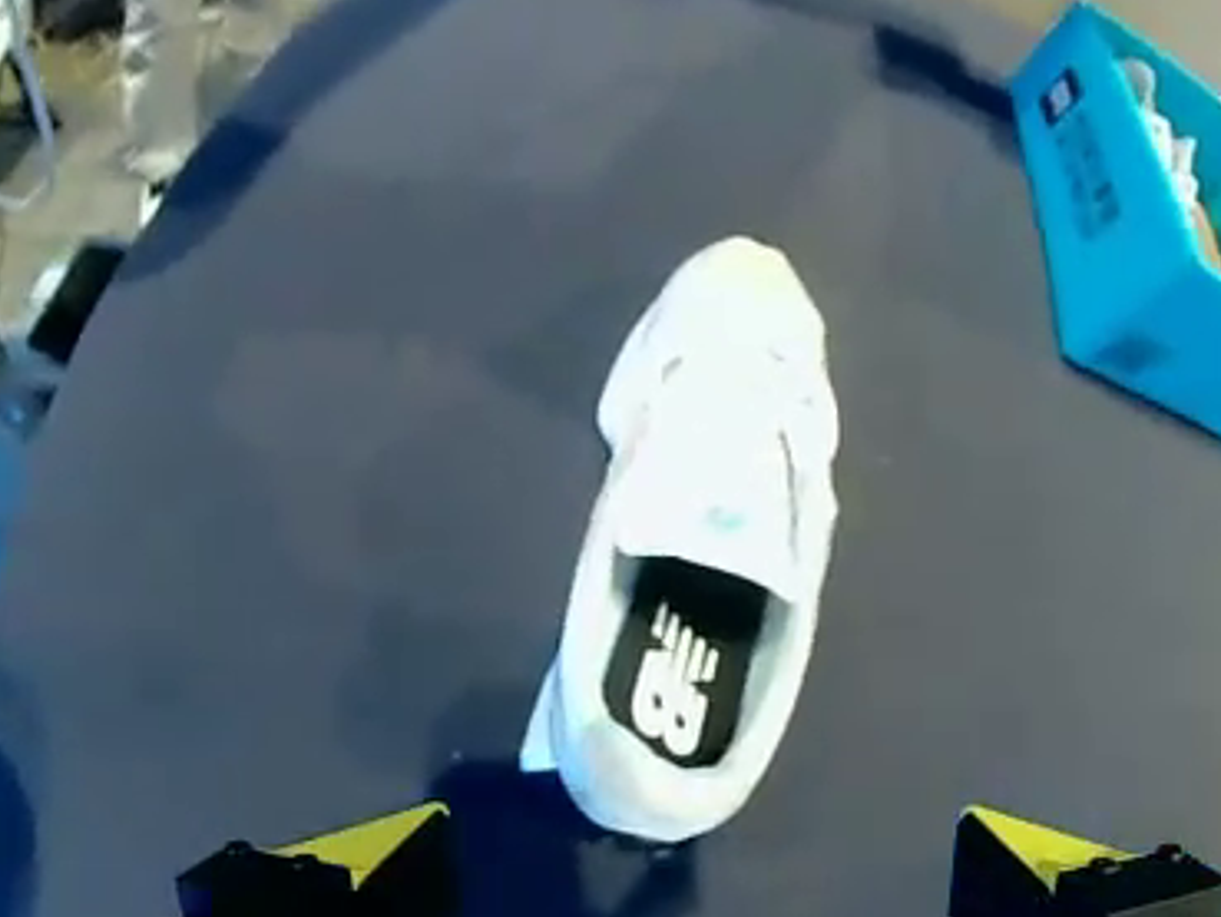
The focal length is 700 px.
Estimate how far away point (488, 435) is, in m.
0.328
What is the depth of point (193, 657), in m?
0.264
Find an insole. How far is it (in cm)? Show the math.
Pixel: (686, 643)
Opposite edges: (612, 643), (746, 682)
Span in the image = √((746 − 612)² + (682 − 643)²) = 140 px
Actual span ≈ 4.7 cm
Depth = focal length × actual span ÷ span in the image = 700 × 4.7 ÷ 140 = 23.5 cm
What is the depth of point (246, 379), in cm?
30.2
